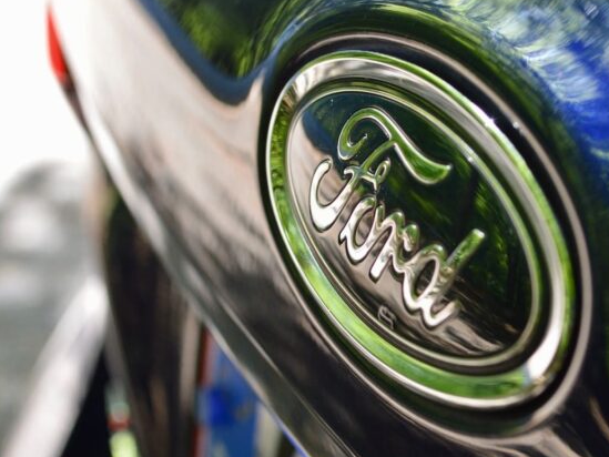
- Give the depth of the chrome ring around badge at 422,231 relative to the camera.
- ~48.7 cm
